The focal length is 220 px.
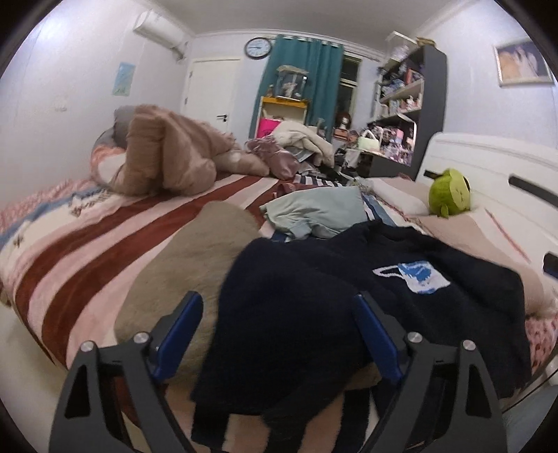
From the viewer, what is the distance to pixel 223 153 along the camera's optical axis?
0.95 m

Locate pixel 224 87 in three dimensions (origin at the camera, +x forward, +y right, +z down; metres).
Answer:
(2.666, -0.846, -2.291)

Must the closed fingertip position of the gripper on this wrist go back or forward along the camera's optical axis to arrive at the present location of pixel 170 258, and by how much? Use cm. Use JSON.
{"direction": "forward", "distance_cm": 4.3}

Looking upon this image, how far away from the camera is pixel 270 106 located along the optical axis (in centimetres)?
261.0

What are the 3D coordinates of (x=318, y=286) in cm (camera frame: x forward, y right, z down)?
(12.0, 2.3, 3.0)

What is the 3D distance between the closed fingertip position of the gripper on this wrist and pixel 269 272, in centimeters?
1.3

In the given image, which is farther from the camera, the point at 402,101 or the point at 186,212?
the point at 402,101

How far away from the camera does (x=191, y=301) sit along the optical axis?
9.4 cm

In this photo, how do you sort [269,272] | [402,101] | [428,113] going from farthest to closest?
[402,101]
[428,113]
[269,272]

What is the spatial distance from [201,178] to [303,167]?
4.795 feet

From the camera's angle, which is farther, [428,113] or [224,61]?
[224,61]

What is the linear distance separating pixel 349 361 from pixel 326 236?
0.45 metres

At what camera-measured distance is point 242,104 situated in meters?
2.76

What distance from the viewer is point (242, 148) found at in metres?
1.11

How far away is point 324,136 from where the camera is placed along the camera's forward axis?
2714 millimetres

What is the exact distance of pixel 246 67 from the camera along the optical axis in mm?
2496

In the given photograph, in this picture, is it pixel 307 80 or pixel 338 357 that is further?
pixel 307 80

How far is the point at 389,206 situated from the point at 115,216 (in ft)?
3.81

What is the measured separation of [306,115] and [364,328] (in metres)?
3.06

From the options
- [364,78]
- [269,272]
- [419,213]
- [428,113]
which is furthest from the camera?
[364,78]

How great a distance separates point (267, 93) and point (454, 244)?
2.94m

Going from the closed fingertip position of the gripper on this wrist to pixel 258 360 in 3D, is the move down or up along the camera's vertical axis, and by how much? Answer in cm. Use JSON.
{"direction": "down", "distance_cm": 2.9}

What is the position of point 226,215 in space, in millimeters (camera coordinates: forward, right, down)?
(242, -60, -22)

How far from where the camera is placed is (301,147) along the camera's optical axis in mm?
1814

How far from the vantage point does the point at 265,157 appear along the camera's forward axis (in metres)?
1.05

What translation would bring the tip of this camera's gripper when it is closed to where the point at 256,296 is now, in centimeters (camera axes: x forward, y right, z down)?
(-1.0, -1.3, 0.1)

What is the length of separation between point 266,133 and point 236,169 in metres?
1.82
